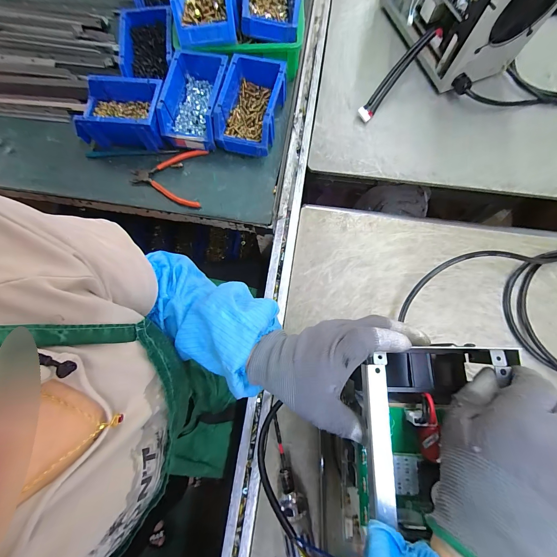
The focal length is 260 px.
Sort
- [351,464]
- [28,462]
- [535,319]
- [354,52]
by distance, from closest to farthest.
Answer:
[28,462] → [351,464] → [535,319] → [354,52]

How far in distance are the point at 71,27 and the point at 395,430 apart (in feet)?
3.092

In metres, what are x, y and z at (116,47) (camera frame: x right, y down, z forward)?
(-0.350, -0.499, 0.569)

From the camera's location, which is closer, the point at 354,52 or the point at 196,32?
the point at 196,32

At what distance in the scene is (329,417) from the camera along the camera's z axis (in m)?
0.225

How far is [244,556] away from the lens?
1.265 feet

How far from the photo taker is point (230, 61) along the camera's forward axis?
0.472 m

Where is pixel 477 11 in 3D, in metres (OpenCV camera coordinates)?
(0.328, -0.439, 0.435)

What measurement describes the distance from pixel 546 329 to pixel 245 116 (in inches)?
25.64

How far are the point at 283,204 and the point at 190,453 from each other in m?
0.493

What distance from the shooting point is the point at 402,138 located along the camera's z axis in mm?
535

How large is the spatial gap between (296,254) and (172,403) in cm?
31.5

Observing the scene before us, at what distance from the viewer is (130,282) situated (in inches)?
10.08

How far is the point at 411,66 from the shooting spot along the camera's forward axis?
56.0cm

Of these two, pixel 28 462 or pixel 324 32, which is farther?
pixel 324 32

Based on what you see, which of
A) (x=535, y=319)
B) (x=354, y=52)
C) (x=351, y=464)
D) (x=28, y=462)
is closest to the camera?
(x=28, y=462)

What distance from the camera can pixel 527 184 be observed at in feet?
1.638

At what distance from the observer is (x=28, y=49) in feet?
1.890

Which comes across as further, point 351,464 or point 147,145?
point 147,145

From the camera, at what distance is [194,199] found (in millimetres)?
493

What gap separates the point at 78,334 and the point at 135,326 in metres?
0.049

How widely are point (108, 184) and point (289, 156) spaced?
1.160 ft

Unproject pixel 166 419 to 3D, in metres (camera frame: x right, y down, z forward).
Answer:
(-0.114, 0.142, 0.267)
